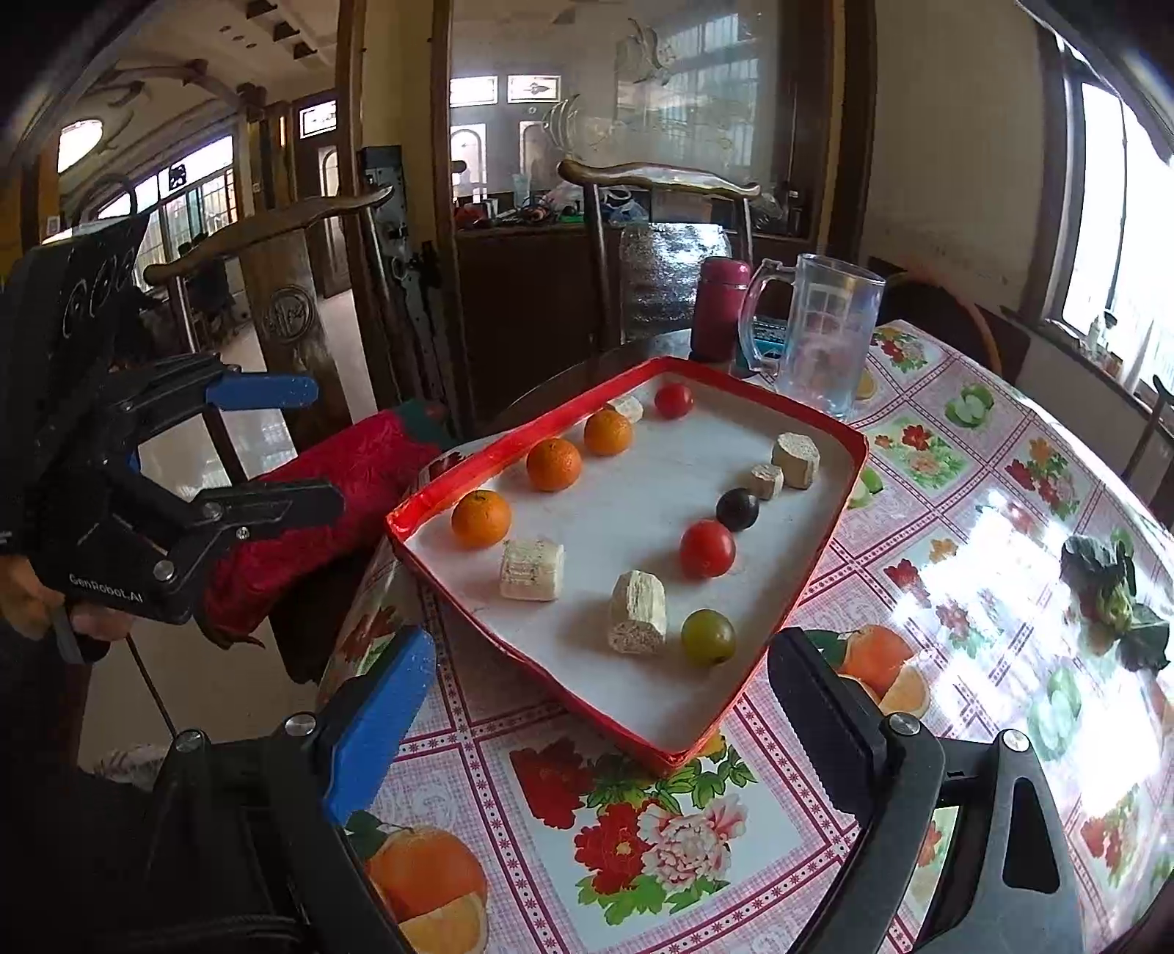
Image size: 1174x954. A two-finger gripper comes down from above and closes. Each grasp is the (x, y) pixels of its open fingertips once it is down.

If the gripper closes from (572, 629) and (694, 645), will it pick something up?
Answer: No

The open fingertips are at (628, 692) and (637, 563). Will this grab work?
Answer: Yes

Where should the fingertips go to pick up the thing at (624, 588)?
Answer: [[618, 563], [657, 691]]

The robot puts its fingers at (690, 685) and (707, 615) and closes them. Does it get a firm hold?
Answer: Yes

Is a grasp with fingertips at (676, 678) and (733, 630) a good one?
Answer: Yes

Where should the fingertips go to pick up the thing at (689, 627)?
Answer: [[681, 700], [704, 600]]

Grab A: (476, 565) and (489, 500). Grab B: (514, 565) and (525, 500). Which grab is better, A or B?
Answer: A

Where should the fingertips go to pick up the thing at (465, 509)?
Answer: [[445, 526], [526, 532]]

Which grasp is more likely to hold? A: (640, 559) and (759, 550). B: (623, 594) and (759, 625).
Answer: A

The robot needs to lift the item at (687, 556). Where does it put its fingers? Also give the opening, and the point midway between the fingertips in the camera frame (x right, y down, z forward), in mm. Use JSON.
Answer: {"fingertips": [[660, 551], [748, 575]], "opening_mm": 52, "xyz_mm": [60, 32, 247]}

